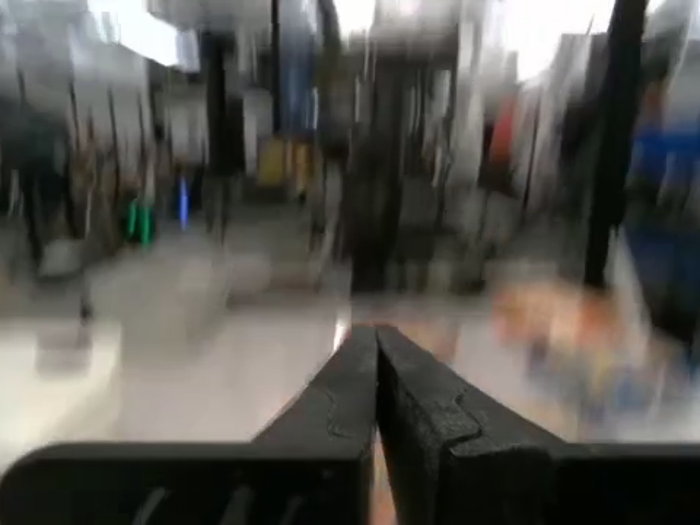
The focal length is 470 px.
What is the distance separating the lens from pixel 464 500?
0.176ft

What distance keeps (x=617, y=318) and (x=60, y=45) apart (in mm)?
4646

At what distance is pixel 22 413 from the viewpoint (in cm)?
42.4

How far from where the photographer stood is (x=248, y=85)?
3.858 ft

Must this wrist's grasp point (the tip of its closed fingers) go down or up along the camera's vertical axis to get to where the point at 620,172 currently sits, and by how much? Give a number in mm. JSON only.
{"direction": "up", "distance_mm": 151}

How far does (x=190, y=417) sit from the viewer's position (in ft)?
1.404

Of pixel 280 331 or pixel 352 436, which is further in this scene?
pixel 280 331

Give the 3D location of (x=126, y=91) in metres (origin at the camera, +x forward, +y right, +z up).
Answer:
(3.880, -1.883, 1.438)

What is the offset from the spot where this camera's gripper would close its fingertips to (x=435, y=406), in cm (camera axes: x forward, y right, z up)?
(-4.2, 0.6, 0.0)

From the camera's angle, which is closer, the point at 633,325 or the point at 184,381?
the point at 184,381

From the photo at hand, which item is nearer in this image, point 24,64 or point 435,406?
point 435,406

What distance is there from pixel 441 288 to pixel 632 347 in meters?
0.332

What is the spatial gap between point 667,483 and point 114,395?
0.455m

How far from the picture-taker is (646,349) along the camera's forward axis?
49.1 centimetres

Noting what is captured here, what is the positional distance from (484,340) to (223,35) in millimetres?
994

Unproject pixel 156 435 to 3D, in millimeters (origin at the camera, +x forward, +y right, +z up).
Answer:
(402, -169, -151)

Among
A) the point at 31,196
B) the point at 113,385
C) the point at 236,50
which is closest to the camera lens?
the point at 113,385

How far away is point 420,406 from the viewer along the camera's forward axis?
0.225 ft

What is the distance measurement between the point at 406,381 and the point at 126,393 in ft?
1.555

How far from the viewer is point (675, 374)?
0.489 metres

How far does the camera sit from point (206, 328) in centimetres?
63.0

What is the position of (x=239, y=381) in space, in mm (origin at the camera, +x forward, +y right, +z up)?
(494, -117, -126)

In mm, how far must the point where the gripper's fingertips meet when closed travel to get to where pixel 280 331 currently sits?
524

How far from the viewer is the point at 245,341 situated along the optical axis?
1.930 ft

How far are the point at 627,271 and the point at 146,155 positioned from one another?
3.852m

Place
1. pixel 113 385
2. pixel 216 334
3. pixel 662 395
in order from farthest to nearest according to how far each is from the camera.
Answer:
pixel 216 334
pixel 662 395
pixel 113 385

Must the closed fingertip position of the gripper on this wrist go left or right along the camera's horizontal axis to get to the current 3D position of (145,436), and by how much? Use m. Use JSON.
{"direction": "left", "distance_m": 0.184}
